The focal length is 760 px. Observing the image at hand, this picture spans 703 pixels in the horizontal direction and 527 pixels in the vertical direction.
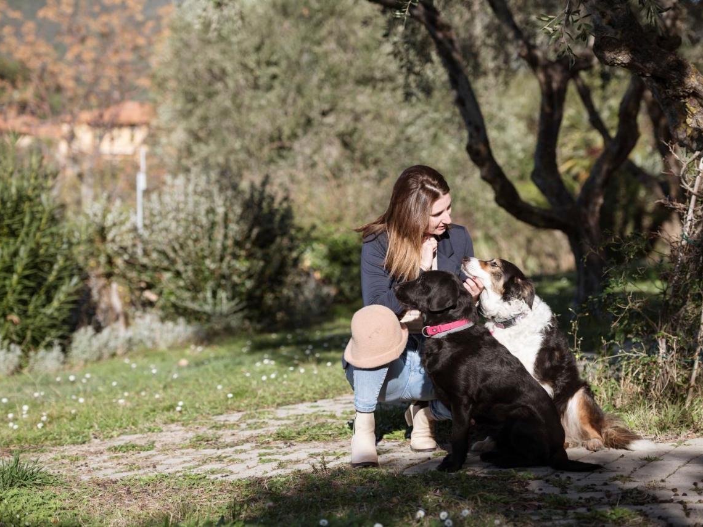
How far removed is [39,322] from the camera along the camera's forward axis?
10.2m

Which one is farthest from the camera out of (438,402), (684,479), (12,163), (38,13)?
(38,13)

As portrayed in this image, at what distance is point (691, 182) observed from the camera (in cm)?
495

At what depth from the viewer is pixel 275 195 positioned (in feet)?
40.6

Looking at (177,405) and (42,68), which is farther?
(42,68)

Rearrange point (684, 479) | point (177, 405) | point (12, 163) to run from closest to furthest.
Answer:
point (684, 479) < point (177, 405) < point (12, 163)

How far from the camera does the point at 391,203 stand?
4.70 m

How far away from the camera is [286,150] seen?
2122cm

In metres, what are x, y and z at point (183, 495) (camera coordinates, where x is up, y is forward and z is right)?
(-1.20, 3.93, -0.87)

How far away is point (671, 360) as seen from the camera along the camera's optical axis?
16.3 feet

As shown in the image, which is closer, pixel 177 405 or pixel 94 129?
pixel 177 405

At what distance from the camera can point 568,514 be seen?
323 cm

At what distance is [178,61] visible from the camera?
22.0 meters

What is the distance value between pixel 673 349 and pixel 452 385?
1.91 meters

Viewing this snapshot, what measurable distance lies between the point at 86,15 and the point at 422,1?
1887 centimetres

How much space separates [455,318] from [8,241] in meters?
7.69

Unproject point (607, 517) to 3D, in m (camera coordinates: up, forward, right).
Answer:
(-1.06, 3.15, 1.06)

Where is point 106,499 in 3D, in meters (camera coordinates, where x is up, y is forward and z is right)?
(-1.25, 4.02, -1.29)

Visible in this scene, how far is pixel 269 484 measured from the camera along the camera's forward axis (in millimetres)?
3993

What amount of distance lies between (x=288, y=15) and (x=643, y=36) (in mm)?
17177

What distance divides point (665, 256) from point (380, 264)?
1943 millimetres

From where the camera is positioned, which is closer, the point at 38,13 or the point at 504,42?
the point at 504,42

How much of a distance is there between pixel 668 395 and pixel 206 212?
804 centimetres
